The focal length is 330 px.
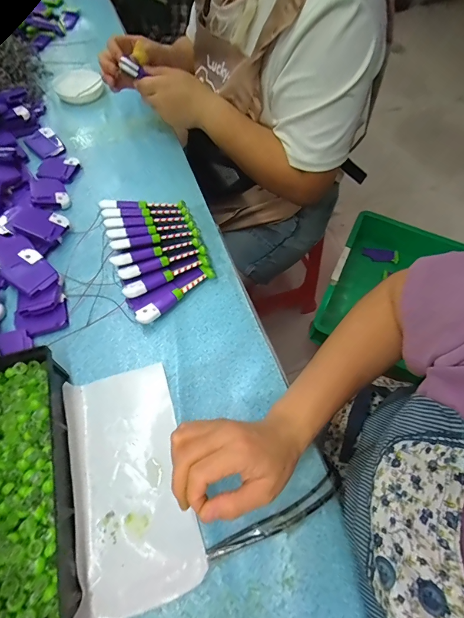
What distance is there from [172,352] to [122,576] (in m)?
0.219

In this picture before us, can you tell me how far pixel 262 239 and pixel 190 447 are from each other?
21.88 inches

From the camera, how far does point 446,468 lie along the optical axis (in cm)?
20.6

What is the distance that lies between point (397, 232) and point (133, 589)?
2.771ft

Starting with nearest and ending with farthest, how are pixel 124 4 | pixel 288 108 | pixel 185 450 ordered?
pixel 185 450 → pixel 288 108 → pixel 124 4

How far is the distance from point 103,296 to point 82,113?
1.396 feet

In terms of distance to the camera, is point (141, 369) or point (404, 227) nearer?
point (141, 369)

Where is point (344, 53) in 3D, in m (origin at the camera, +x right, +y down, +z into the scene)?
(0.149, -0.338, 0.442)

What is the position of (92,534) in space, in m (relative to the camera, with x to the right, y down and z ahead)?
(-0.133, 0.215, 0.318)

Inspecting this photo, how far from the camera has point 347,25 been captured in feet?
1.363

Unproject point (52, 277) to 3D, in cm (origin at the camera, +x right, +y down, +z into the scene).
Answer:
(-23.0, -4.0, 42.7)

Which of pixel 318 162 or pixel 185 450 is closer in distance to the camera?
pixel 185 450

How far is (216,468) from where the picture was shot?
0.884 ft

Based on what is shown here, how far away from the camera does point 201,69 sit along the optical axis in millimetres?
634

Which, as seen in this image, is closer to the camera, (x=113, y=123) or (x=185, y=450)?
(x=185, y=450)

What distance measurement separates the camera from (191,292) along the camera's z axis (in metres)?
0.453

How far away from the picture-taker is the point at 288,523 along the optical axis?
0.319 m

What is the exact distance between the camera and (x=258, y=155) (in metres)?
0.541

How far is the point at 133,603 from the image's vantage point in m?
0.292

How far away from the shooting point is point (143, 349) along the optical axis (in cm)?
41.0

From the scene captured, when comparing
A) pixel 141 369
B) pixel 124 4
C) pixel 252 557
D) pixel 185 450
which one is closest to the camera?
pixel 185 450

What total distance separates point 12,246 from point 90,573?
383 mm

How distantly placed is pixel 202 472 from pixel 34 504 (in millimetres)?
158
